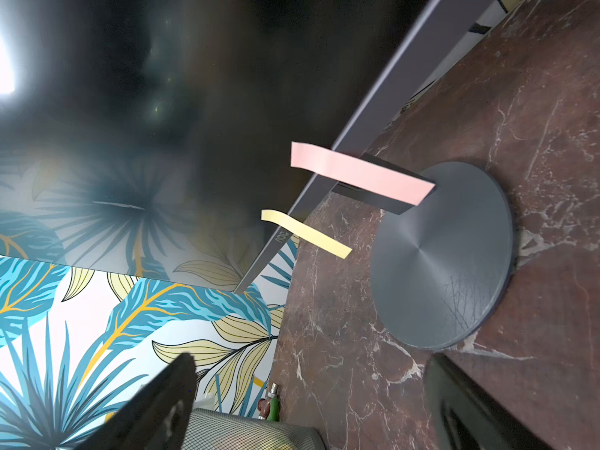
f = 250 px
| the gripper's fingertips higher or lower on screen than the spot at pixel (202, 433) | higher |
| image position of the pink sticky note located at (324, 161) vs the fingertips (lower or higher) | higher |
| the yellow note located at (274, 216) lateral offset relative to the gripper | 0.03 metres to the left |
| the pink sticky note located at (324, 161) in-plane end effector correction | 0.01 metres to the right, 0.05 metres up |
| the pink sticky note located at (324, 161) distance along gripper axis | 0.08 metres |
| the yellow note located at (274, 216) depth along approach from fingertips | 0.12 metres |
